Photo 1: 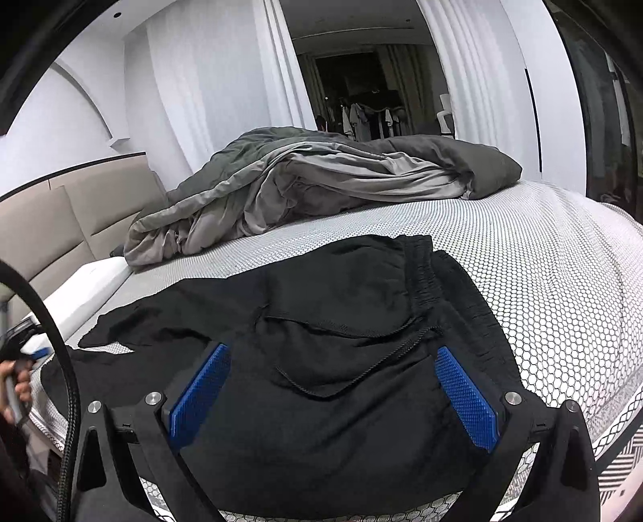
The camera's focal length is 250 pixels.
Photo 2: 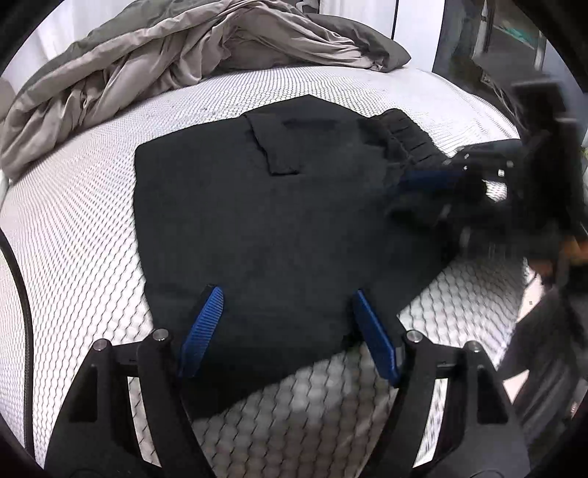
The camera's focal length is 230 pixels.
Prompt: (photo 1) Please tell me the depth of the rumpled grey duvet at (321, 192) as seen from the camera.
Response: 0.737 metres

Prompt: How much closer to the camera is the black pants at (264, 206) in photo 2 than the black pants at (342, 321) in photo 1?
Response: 0.067 metres

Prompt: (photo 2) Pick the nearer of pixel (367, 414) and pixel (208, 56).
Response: pixel (367, 414)

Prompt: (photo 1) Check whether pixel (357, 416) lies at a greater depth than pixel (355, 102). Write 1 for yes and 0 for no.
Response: 0

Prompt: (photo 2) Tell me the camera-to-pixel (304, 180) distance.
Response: 0.190 metres

